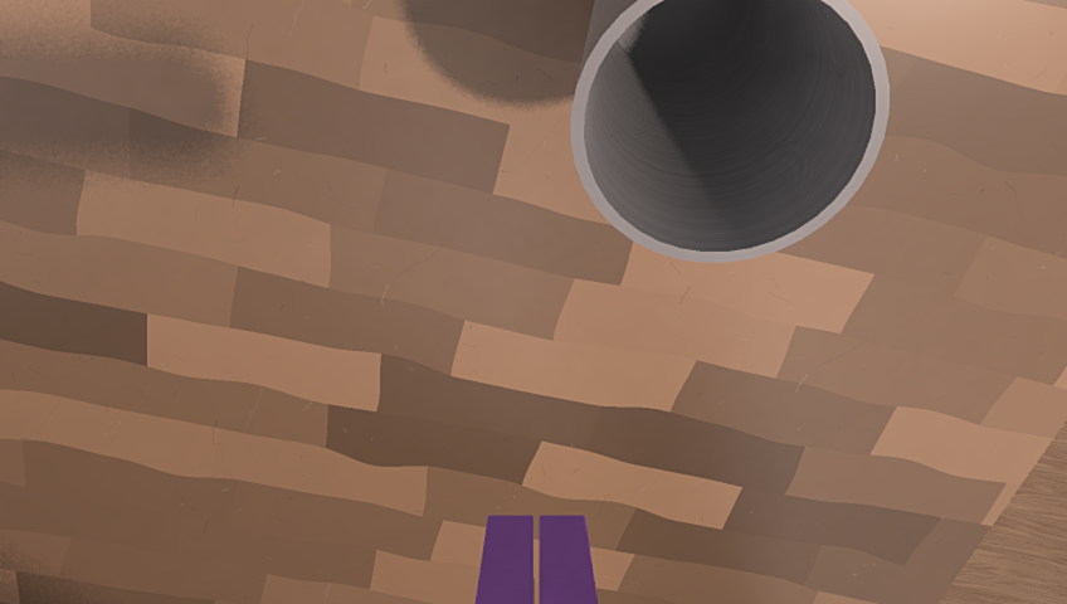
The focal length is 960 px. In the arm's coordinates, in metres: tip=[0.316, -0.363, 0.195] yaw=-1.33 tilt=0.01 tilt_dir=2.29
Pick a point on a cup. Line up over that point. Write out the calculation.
Cup: pixel (726, 121)
Where the gripper would land: (541, 96)
Error right in the picture ≈ 0.054 m
Error up in the picture ≈ 0.009 m, after correcting for the viewing angle (in raw pixels, the point is below the landing spot)
Picture right, in the arm's axes = (cos(yaw), sin(yaw)) = (cos(-1.33), sin(-1.33)) = (0.238, -0.971)
Picture up, in the arm's axes = (-sin(yaw), cos(yaw)) = (0.971, 0.238)
Move = error right × picture right + error up × picture up = 0.054 × (0.238, -0.971) + 0.009 × (0.971, 0.238) = (0.022, -0.050) m
New position = tip + move = (0.316, -0.363) + (0.022, -0.050) = (0.338, -0.413) m
Distance to move = √(0.022² + (-0.050)²) = 0.055 m
Lined up before moving (within 0.02 m)? 0.055 ≥ 0.02, so no
